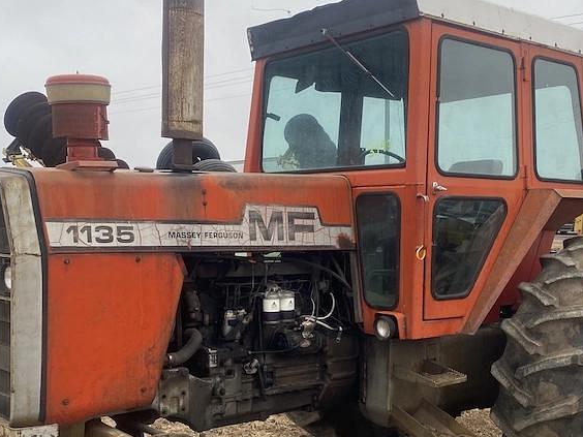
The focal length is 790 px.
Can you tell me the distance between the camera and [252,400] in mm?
3651

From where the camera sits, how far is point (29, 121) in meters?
4.07

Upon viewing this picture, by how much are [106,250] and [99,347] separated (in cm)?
37

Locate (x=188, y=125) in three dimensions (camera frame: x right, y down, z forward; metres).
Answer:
(-0.38, -0.34, 2.98)

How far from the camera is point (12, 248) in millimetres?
2780

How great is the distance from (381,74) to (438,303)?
1.12 meters

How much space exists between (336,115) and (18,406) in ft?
6.85

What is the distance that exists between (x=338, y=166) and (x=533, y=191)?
1.04 meters

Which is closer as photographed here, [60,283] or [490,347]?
[60,283]

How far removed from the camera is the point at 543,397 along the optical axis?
3438 mm

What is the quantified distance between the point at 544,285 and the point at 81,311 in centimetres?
210

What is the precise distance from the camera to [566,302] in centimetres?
356

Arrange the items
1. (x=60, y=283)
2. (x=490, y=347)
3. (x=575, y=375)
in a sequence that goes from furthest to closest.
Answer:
1. (x=490, y=347)
2. (x=575, y=375)
3. (x=60, y=283)

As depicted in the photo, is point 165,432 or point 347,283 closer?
point 165,432

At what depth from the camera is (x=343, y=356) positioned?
12.8ft

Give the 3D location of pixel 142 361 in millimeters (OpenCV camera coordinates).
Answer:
(-587, 561, 3083)

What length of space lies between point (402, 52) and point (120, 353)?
1864 millimetres

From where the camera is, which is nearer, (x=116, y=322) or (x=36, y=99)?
(x=116, y=322)

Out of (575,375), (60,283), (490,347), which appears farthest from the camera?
(490,347)

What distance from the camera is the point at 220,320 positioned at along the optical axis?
350 cm

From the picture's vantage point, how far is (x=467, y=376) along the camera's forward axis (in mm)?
4080

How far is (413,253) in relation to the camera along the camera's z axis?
3584mm

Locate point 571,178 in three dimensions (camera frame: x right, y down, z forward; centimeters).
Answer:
(155, -22, 437)
